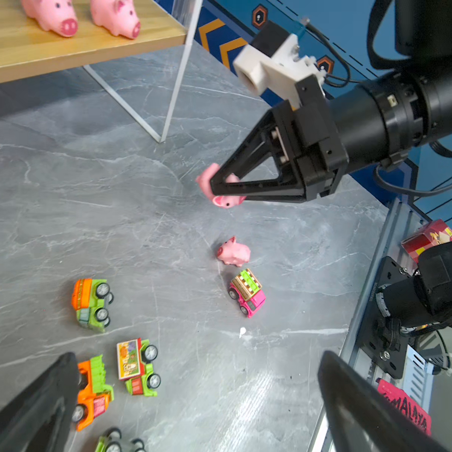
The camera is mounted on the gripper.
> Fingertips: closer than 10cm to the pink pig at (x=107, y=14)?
No.
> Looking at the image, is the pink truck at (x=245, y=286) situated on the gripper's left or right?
Right.
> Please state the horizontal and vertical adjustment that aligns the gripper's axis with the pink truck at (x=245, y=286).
Right by 5.4cm / down by 11.8cm.
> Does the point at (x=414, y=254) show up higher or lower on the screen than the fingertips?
Higher.
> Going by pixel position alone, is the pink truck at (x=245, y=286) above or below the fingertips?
Above.
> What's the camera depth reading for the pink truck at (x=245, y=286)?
Approx. 31.1cm.
